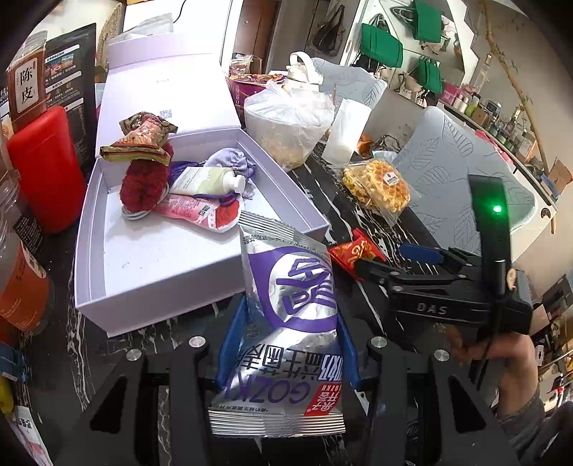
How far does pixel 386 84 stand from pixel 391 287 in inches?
25.68

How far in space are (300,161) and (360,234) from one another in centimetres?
15.8

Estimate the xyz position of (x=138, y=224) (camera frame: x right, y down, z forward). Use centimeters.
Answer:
(-17.0, -2.1, 21.4)

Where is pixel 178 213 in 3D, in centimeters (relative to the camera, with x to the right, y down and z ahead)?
(-12.1, -3.2, 22.6)

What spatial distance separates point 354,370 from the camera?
6.8 cm

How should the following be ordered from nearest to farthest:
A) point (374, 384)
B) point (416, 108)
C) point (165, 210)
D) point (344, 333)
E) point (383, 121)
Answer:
point (374, 384) → point (344, 333) → point (165, 210) → point (416, 108) → point (383, 121)

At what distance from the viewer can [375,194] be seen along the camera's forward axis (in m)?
0.29

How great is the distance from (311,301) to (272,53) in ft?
12.95

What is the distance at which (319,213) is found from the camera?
202 mm

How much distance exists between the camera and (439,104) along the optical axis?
111.1cm

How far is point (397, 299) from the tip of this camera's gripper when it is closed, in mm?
78

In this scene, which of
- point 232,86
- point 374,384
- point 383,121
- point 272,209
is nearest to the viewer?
point 374,384

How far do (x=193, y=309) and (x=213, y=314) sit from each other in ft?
0.06

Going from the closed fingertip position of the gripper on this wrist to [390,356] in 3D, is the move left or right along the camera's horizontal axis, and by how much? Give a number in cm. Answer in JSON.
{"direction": "right", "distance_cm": 3.9}

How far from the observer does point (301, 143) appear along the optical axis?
0.30 metres

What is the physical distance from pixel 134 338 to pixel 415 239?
0.39 m

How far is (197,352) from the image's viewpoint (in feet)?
0.23

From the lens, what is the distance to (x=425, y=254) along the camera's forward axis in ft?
0.72

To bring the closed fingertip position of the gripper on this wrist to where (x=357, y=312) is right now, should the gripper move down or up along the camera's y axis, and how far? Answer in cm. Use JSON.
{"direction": "down", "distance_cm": 3.7}

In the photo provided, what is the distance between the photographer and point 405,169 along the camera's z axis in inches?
22.27

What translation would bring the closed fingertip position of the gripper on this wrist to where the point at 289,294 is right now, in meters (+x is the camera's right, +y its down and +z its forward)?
(0.002, -0.011, -0.032)

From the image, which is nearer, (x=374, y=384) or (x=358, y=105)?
(x=374, y=384)

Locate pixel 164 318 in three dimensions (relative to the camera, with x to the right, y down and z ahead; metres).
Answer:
(-0.105, 0.066, 0.162)

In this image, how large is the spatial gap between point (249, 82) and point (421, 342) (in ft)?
1.81

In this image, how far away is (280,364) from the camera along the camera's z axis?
76 millimetres

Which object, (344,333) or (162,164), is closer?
(344,333)
